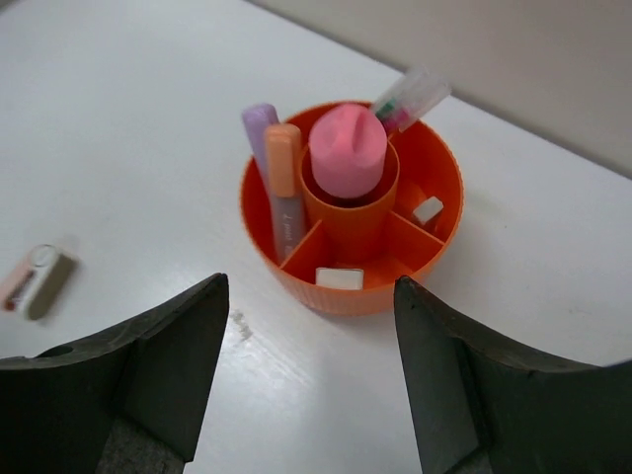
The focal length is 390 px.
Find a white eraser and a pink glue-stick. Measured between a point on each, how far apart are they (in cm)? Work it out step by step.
White eraser: pixel (339, 278), depth ≈ 24.6 cm
Pink glue-stick: pixel (348, 137), depth ≈ 19.6 cm
Difference in the image plane ≈ 7.7 cm
Depth difference = 24.6 - 19.6 = 5.0 cm
Distance = sqrt(difference in the image plane^2 + depth difference^2) = sqrt(7.7^2 + 5.0^2) = 9.2 cm
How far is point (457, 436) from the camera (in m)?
0.076
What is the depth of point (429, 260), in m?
0.257
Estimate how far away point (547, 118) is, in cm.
36.1
